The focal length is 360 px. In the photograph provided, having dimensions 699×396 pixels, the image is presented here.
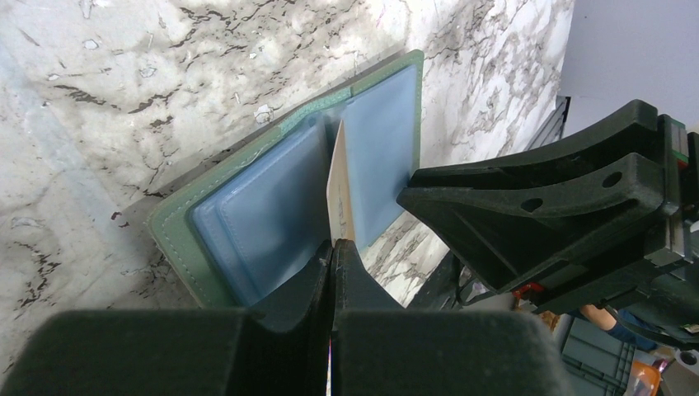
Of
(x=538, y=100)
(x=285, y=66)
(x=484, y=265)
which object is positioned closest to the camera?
(x=285, y=66)

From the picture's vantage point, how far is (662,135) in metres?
0.149

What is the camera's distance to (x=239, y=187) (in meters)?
0.120

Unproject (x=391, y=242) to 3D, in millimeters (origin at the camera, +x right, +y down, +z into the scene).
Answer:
(28, 28, 254)

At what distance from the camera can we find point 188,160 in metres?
0.119

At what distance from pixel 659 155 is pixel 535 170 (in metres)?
0.049

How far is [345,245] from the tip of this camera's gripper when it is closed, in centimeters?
1.7

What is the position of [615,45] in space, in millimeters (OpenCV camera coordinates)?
(373, -223, 502)

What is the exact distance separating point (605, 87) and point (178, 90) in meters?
0.638

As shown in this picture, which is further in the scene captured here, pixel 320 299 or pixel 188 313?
pixel 320 299

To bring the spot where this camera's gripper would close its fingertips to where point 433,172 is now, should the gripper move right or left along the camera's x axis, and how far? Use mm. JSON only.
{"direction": "right", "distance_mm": 56}

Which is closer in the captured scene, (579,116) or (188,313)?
(188,313)

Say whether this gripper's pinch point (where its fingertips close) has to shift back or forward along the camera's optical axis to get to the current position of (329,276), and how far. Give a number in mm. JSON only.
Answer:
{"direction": "back", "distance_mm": 44}

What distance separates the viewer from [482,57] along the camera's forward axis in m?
0.286

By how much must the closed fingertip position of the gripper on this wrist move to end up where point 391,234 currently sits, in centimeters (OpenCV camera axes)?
(3.4, 0.4, 10.0)

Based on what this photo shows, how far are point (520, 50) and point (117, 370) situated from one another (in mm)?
409

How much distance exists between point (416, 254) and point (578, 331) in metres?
2.603

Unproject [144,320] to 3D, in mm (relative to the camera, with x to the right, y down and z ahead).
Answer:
(-19, 11, 33)

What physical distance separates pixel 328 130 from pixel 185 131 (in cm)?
5.8

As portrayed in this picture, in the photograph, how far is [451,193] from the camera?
0.634ft

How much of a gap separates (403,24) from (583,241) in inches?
5.42

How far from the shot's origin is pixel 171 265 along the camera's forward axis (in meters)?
0.113

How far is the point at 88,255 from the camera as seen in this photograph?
103mm

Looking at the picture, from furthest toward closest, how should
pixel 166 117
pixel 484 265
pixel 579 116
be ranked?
pixel 579 116, pixel 484 265, pixel 166 117

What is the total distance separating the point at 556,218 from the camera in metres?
0.158

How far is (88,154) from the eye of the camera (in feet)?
0.315

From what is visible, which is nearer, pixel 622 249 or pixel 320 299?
pixel 320 299
